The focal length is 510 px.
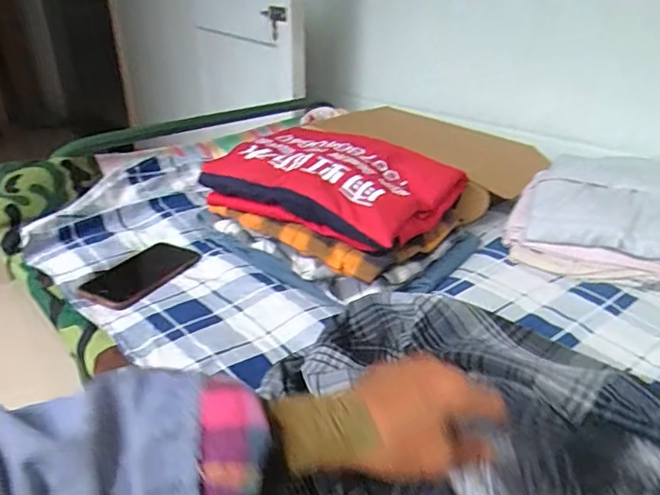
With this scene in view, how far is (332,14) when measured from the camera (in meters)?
1.236

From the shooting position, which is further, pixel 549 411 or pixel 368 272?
pixel 368 272

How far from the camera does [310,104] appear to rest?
1.282 metres

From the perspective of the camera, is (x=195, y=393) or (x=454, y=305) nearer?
(x=195, y=393)

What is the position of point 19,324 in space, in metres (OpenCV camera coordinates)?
(-1.053, 0.262, 1.733)

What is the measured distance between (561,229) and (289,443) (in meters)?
0.584

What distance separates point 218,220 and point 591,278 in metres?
0.550

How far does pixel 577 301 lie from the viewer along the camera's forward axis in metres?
0.679

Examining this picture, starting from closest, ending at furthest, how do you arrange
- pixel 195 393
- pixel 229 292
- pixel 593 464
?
pixel 195 393 → pixel 593 464 → pixel 229 292

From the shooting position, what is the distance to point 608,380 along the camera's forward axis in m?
0.416

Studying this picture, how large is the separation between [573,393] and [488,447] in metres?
0.099

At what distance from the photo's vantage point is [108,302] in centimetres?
66.0

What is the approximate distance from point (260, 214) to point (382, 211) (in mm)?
182

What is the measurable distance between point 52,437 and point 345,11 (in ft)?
3.936

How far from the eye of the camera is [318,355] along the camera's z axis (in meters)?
0.460

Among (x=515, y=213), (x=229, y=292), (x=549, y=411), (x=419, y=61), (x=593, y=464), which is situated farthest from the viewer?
(x=419, y=61)

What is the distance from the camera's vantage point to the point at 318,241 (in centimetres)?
68.7

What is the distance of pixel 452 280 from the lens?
719mm

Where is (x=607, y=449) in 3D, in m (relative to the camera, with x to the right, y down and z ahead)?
(0.182, 0.132, 0.335)

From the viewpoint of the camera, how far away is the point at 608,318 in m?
0.646

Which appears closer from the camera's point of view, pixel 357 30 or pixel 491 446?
pixel 491 446

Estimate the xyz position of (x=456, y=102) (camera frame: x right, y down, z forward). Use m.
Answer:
(0.363, -0.417, 1.472)

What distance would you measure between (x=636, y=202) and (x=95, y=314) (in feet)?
2.503
